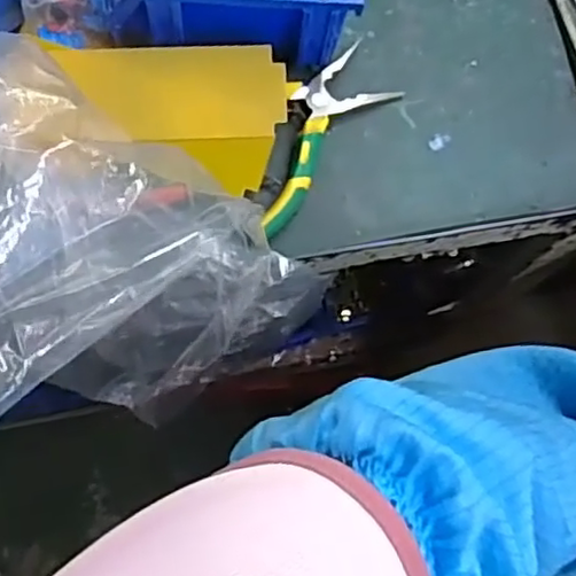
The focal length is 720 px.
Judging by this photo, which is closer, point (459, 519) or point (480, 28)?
point (459, 519)

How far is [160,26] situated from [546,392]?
1.021ft

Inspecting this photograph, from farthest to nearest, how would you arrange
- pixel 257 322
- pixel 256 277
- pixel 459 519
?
pixel 257 322
pixel 256 277
pixel 459 519

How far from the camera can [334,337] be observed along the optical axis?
82.5 centimetres

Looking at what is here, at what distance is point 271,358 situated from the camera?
812 mm

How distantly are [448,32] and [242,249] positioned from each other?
0.722 feet

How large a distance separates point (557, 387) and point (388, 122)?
19.2 cm

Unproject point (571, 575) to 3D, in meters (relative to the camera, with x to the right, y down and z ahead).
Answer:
(0.136, 0.139, 0.390)

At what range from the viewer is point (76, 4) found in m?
0.424

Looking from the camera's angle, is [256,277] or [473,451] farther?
[256,277]

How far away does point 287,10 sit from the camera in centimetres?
42.8

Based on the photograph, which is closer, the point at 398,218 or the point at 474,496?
the point at 474,496

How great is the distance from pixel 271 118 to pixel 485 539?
0.274 meters

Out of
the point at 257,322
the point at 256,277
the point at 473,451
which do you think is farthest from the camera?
the point at 257,322

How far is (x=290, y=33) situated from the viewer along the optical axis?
44.1 cm

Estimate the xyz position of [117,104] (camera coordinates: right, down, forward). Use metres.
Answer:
(-0.110, -0.118, 0.447)

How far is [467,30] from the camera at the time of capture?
50.6 centimetres

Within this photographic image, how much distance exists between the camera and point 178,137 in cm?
45.4

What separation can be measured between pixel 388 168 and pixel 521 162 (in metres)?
0.084

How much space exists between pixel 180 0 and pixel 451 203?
21.3 cm

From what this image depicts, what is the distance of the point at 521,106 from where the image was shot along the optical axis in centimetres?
49.1

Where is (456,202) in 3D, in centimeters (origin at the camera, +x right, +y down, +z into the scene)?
(10.5, -5.6, 47.4)

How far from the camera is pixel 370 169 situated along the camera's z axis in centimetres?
47.3
